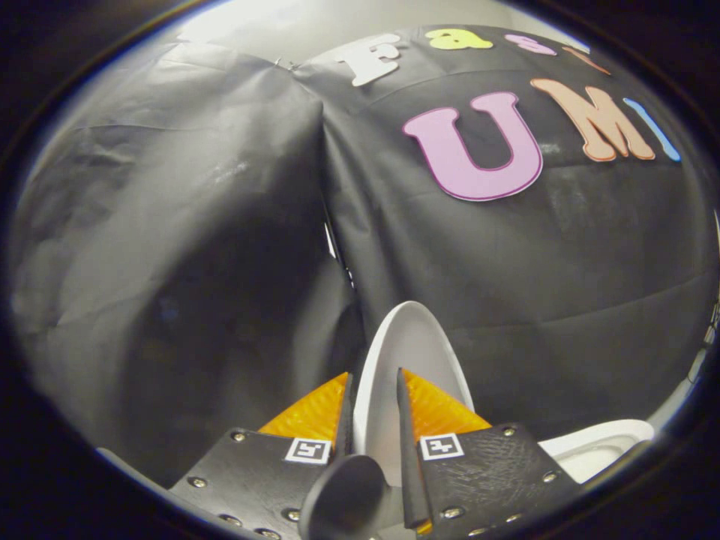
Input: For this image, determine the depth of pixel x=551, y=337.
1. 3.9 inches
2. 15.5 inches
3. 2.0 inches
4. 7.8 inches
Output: 2.
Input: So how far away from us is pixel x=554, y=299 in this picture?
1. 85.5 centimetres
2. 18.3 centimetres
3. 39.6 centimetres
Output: 3.
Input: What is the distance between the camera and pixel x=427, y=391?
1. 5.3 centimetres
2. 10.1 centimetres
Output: 2.
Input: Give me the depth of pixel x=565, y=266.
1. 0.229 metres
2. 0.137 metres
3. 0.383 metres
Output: 3.
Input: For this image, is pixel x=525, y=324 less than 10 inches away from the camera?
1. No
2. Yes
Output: 1.
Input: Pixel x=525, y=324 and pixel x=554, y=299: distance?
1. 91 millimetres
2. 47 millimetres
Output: 1.
